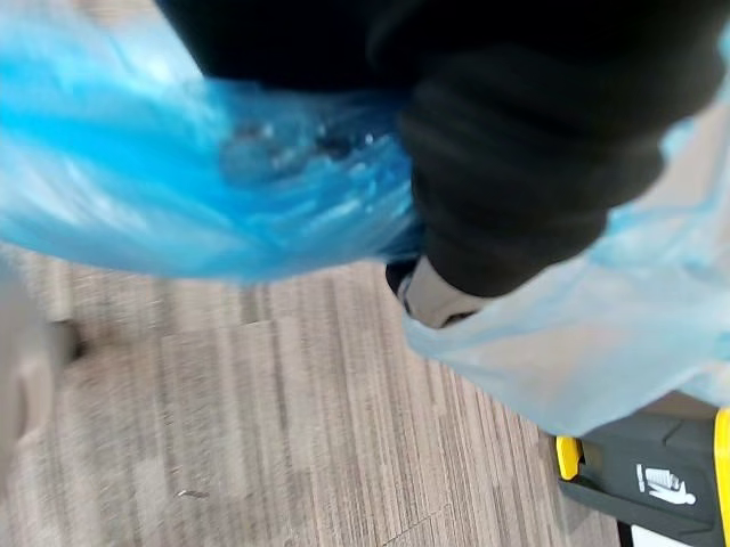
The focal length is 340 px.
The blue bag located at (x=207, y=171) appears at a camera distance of 76 millimeters.
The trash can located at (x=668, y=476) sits 733 millimeters from the camera.
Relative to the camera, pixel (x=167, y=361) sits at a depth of 487 millimeters.
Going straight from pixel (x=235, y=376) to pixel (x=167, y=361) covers 98 millimeters.
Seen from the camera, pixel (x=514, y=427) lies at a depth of 939 millimeters.
